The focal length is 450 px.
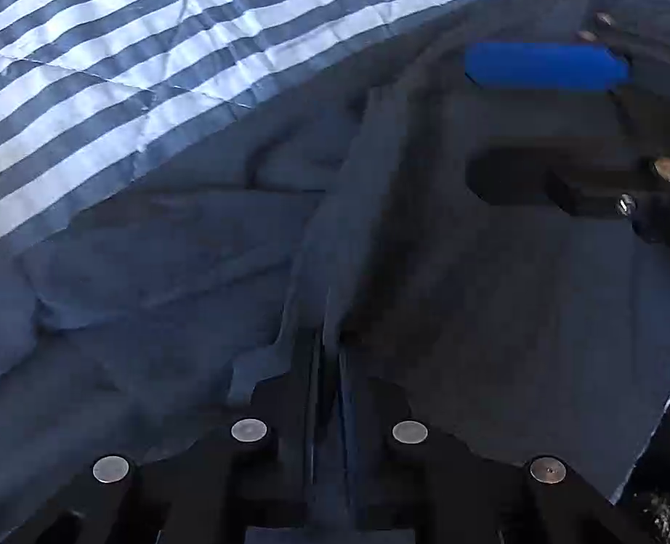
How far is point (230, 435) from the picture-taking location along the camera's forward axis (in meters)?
0.076

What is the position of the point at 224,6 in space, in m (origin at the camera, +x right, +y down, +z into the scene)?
(-0.056, -0.132, 0.191)

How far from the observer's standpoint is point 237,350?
148 mm

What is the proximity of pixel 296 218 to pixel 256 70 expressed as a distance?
8.1 centimetres

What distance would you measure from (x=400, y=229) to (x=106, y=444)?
0.417 feet

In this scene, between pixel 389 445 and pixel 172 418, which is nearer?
pixel 389 445

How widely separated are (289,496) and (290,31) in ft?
0.674

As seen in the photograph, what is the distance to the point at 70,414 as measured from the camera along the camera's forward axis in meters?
0.125

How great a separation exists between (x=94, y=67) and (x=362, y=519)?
195 millimetres

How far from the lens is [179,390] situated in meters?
0.140

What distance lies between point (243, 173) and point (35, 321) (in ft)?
0.307

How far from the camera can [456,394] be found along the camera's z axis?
0.552ft

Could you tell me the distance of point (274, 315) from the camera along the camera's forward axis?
156 mm

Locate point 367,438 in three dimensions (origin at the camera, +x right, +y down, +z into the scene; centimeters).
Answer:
(0.6, 3.1, 8.0)

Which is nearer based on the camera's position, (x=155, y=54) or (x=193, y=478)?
(x=193, y=478)

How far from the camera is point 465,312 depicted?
0.173 m

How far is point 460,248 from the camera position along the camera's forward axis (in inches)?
6.83

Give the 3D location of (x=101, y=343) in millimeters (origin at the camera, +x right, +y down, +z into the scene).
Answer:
(-78, 26, 136)

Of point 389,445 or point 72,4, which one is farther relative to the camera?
point 72,4

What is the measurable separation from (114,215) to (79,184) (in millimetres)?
33

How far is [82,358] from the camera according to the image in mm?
132
